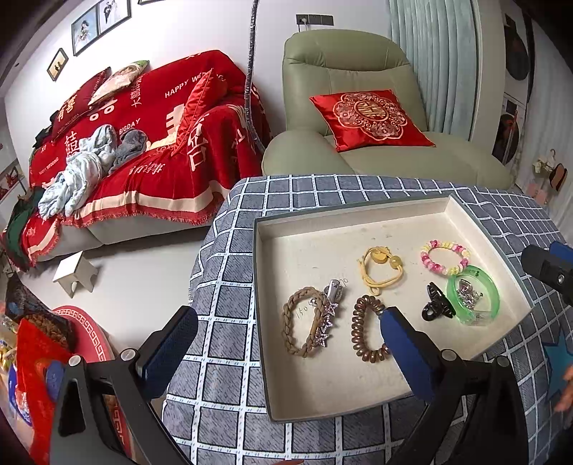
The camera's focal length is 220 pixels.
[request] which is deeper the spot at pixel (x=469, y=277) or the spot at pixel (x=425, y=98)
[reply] The spot at pixel (x=425, y=98)
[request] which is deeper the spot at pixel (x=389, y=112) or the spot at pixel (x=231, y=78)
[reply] The spot at pixel (x=231, y=78)
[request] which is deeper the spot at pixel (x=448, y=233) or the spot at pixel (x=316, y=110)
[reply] The spot at pixel (x=316, y=110)
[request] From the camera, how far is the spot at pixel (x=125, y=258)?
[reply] 1.062 m
